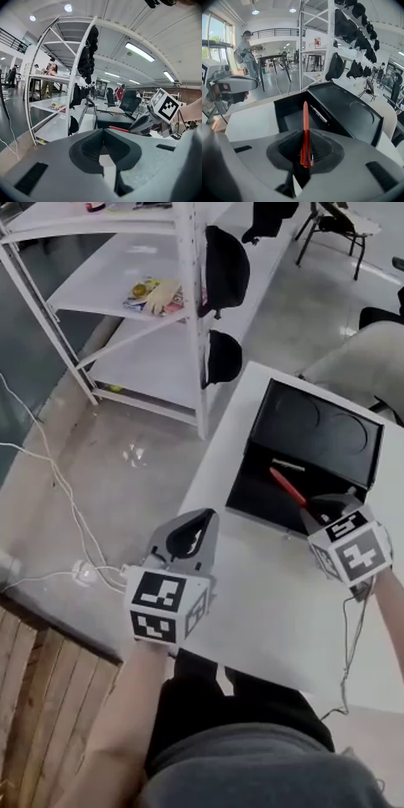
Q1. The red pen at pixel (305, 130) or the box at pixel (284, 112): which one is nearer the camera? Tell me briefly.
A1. The red pen is the nearer one.

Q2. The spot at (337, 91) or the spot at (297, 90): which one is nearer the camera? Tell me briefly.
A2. The spot at (337, 91) is the nearer one.

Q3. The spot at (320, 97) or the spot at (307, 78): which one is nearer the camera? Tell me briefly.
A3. The spot at (320, 97) is the nearer one.

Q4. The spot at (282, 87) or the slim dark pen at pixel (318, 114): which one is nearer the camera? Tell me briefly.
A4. The slim dark pen at pixel (318, 114) is the nearer one.

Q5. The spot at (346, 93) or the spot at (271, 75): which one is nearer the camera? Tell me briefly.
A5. The spot at (346, 93) is the nearer one.

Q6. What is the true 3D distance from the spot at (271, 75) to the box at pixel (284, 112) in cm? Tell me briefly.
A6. approx 251.1cm

